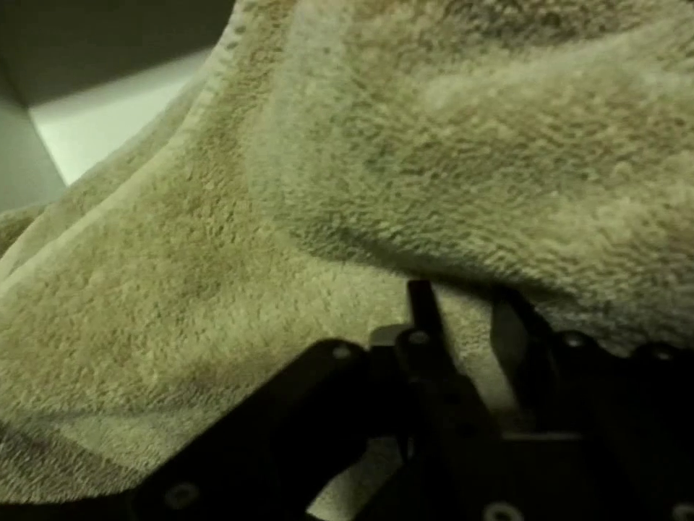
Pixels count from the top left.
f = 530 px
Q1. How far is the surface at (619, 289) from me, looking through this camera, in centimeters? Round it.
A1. 13

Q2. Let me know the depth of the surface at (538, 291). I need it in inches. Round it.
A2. 5

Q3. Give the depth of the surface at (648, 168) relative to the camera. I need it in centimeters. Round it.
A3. 12

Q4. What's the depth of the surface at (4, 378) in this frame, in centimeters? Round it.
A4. 18

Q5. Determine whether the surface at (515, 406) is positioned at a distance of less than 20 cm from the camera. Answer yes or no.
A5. yes

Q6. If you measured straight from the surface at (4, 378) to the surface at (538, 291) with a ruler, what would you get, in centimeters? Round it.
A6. 17

